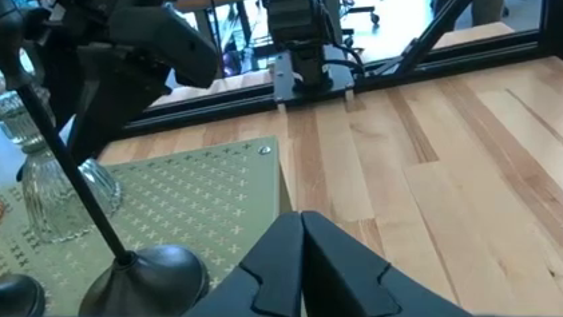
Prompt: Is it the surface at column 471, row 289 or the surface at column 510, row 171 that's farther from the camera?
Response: surface at column 510, row 171

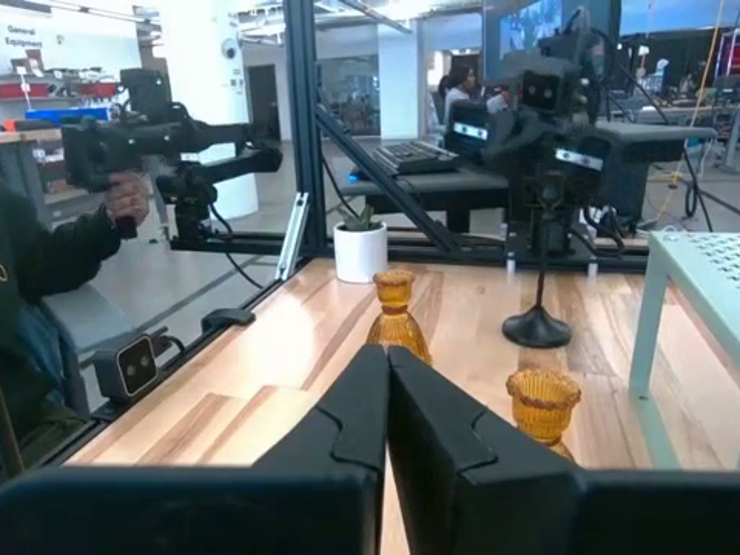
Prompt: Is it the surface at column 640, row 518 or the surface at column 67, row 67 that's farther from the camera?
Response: surface at column 67, row 67

